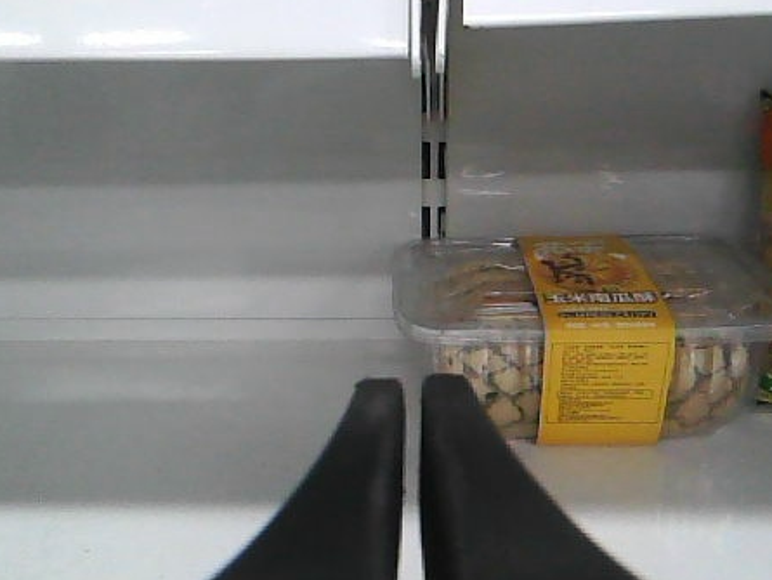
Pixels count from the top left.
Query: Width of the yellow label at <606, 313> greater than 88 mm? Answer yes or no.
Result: No
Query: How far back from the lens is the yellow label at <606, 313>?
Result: Its depth is about 478 mm.
